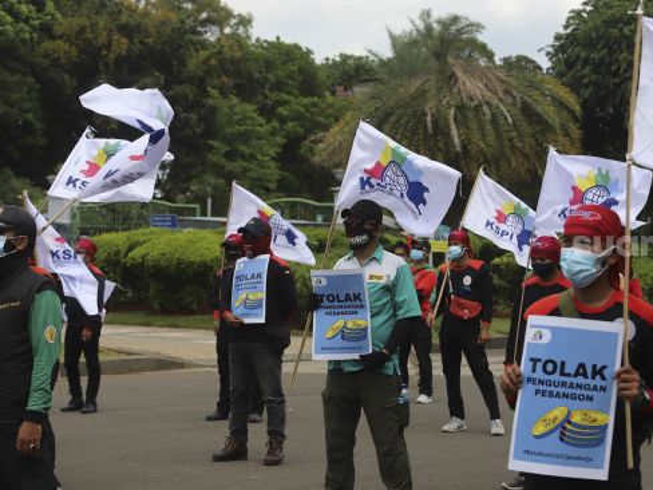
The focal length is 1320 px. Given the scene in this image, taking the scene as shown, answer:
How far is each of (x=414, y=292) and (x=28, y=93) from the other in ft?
151

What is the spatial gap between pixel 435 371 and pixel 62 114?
129 ft

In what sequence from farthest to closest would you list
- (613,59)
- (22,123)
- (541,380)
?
(22,123) > (613,59) > (541,380)

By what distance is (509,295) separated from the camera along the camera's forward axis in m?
27.2

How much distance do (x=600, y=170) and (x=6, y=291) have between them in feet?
20.6

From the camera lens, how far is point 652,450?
10710 mm

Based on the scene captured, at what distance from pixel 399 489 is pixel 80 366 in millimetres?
10751

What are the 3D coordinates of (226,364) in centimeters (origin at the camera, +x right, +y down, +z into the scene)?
(-95, 115, 1263)

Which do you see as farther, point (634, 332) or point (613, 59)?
point (613, 59)

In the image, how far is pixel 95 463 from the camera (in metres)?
9.82

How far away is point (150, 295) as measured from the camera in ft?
87.1

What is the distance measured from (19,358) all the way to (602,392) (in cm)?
264

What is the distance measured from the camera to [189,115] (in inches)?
2055

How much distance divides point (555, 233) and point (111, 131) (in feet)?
130

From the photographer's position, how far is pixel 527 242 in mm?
14087

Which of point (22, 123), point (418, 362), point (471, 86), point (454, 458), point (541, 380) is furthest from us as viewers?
point (22, 123)

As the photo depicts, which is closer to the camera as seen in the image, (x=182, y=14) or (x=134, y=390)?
(x=134, y=390)

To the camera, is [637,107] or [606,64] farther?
[606,64]

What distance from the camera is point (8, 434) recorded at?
5840 millimetres

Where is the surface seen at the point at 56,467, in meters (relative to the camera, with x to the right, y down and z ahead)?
(-1.97, 1.63, 9.66)

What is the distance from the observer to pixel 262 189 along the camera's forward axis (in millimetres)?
53777

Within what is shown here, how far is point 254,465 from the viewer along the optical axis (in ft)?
32.0

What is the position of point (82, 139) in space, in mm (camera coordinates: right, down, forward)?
(-2092, -900, 11323)
